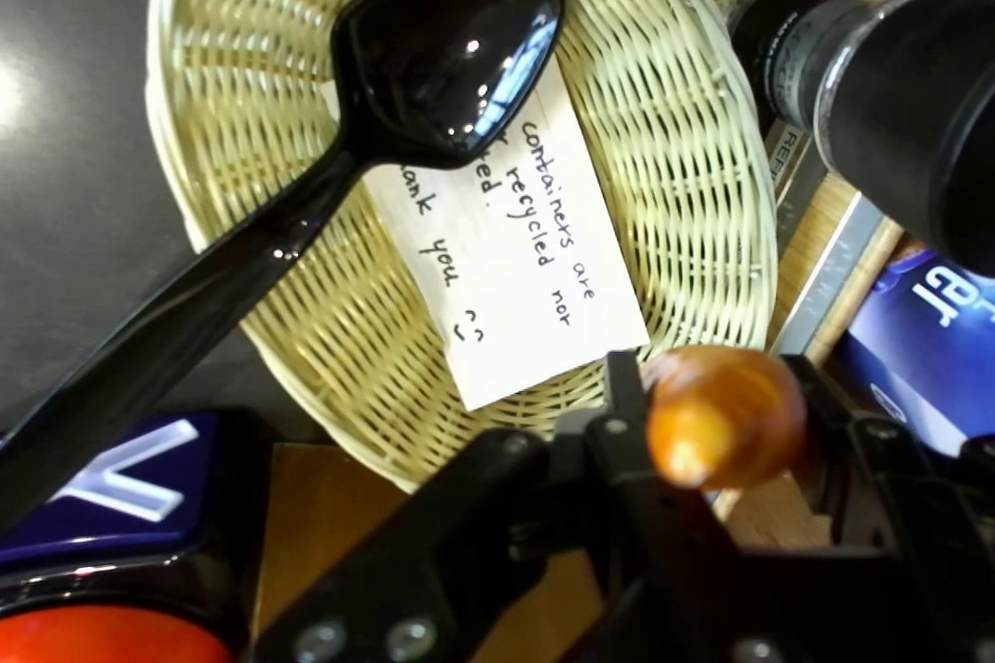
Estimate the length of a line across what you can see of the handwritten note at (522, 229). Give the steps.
Actual span ≈ 8.0 cm
Edge pixels: (410, 273), (603, 198)
Apparent span = √((603 − 410)² + (273 − 198)²) = 207 px
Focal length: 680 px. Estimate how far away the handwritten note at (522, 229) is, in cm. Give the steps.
Depth = focal length × actual span ÷ apparent span = 680 × 8.0 ÷ 207 = 26.3 cm
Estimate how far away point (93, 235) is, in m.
0.23
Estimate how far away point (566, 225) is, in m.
0.26
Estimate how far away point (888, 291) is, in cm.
23.2
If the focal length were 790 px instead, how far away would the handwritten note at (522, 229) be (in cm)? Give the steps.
Depth = focal length × actual span ÷ apparent span = 790 × 8.0 ÷ 207 = 30.5 cm
